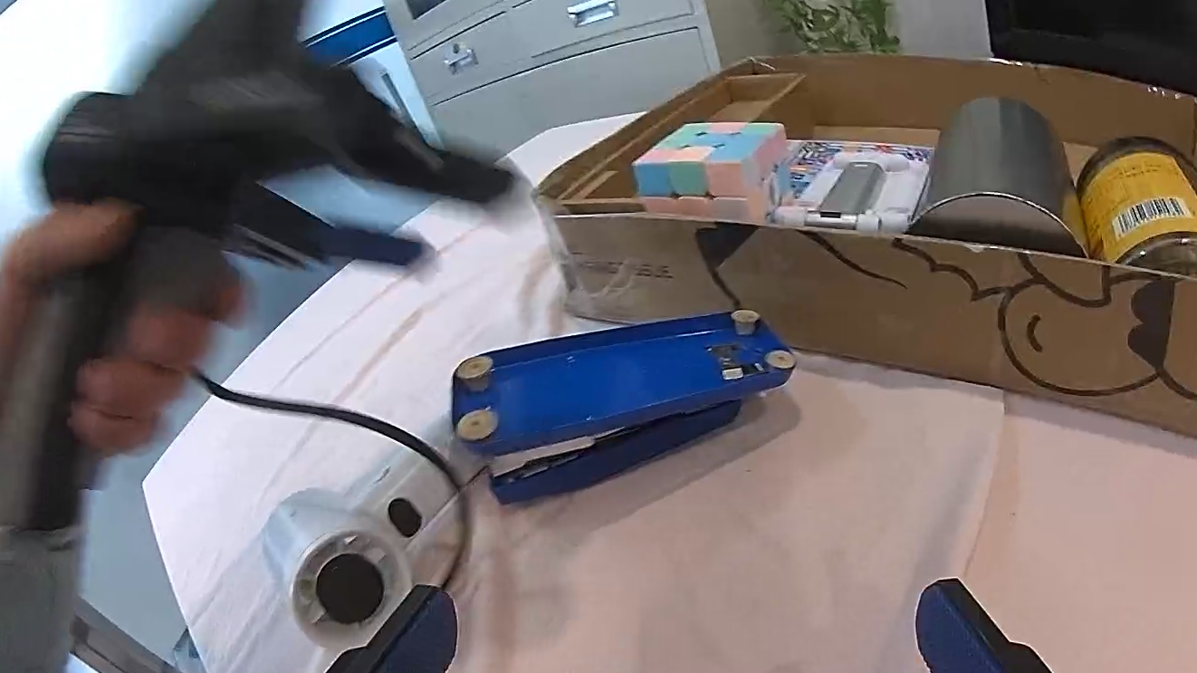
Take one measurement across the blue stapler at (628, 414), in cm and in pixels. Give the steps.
True span ≈ 5.4 cm
Opposite edges: (611, 328), (638, 463)
Apparent span = √((638 − 611)² + (463 − 328)²) = 138 px
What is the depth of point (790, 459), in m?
0.20
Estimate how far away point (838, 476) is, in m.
0.19
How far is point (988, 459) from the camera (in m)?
0.18
